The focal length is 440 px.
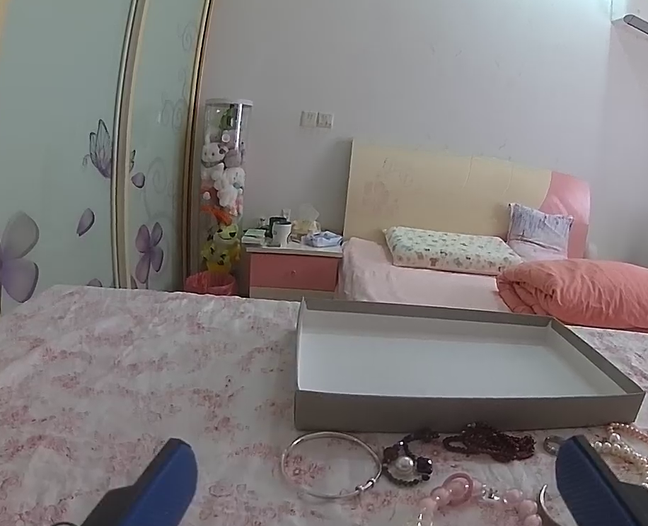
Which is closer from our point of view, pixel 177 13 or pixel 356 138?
pixel 177 13

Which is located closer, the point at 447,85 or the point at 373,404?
the point at 373,404

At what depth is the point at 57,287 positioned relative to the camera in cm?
57.7

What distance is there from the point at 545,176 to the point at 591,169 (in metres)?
0.400

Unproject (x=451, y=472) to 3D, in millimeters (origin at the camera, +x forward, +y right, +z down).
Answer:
(268, 87, 145)

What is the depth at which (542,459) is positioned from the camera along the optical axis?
0.279 meters

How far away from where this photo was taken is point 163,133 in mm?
1909

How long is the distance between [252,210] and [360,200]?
1.976 feet

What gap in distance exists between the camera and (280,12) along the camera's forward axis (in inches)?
85.23

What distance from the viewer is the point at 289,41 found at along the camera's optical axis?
2208 millimetres

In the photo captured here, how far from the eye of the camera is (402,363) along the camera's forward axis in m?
0.427

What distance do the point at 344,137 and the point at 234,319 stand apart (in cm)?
199.5

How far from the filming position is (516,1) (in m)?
2.122

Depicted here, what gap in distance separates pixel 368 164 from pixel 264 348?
1987mm

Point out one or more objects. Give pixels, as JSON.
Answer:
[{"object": "bangle", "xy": [332, 475]}, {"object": "beaded cord", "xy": [407, 466]}]

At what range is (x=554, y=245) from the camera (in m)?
2.239

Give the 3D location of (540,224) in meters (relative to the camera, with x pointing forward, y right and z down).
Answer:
(2.228, 1.204, -0.246)

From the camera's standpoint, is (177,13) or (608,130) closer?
(177,13)
